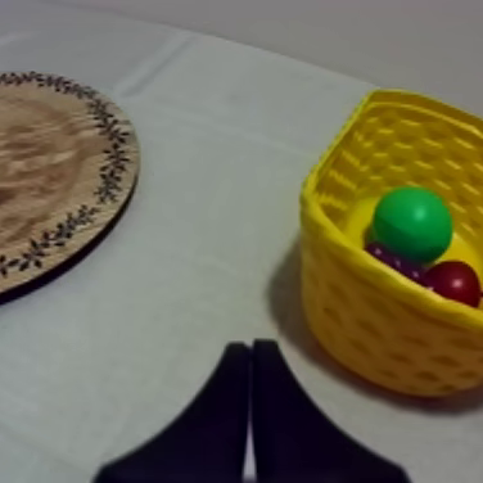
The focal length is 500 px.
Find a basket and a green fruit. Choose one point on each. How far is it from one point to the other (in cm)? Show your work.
Basket: pixel (425, 344), depth ≈ 25.6 cm
Green fruit: pixel (411, 215), depth ≈ 35.2 cm
Difference in the image plane ≈ 7.7 cm
Depth difference = 35.2 - 25.6 = 9.6 cm
Total distance = sqrt(difference in the image plane^2 + depth difference^2) = sqrt(7.7^2 + 9.6^2) = 12.3 cm
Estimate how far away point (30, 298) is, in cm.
29.7
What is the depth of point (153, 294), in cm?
32.3
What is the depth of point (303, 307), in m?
0.341
